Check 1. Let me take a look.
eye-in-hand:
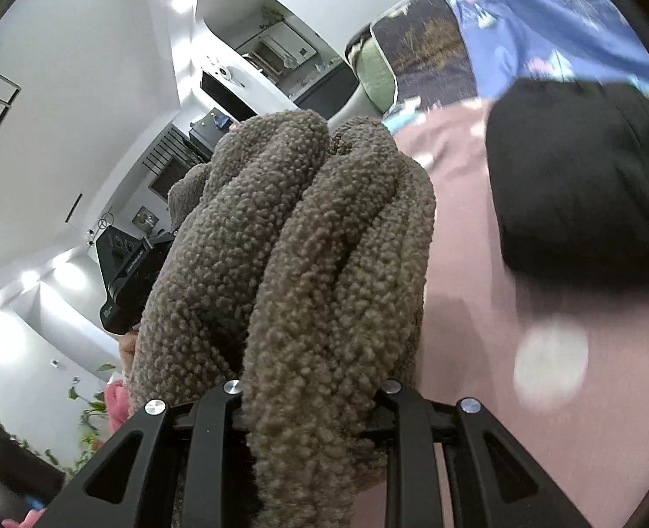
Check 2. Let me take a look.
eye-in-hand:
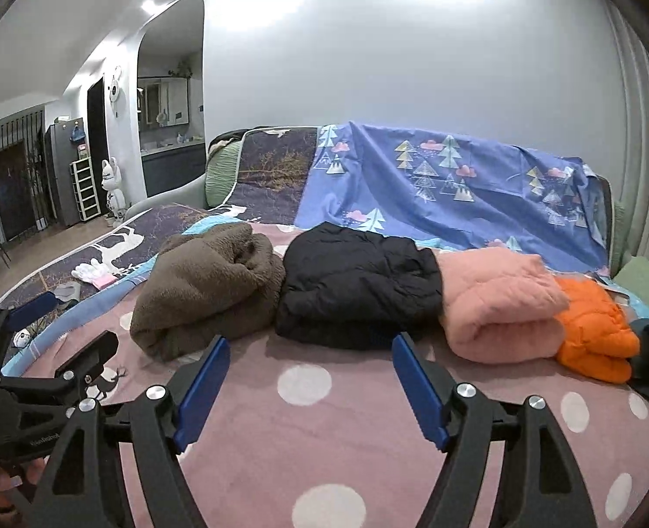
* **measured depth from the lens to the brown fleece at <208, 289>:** 359 millimeters.
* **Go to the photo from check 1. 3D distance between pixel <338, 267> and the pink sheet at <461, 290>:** 228 millimeters.
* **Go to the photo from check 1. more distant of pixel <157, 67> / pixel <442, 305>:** Pixel <157, 67>.
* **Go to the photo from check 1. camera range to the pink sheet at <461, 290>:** 264 millimeters.
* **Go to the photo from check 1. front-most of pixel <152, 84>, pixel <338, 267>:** Pixel <338, 267>.
